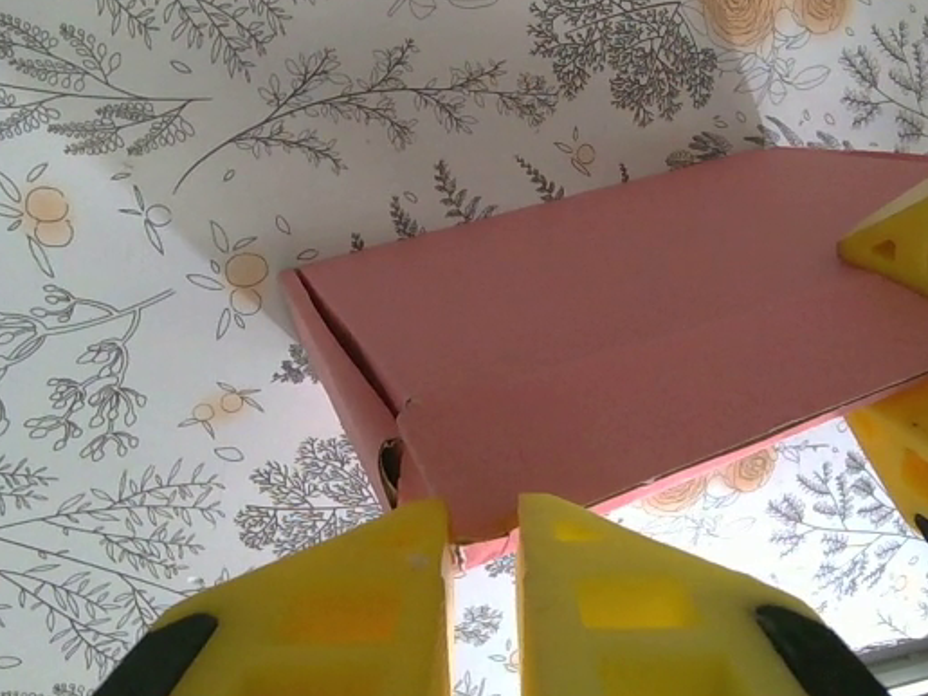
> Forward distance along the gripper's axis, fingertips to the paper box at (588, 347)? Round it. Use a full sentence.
In the gripper's forward direction, the gap from the tips to the paper box measures 2 in.
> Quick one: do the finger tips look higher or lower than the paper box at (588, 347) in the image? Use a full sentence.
In the image, the finger tips appear lower than the paper box at (588, 347).
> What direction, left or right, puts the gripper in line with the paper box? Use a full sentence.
For alignment with the paper box, the direction of travel is right.
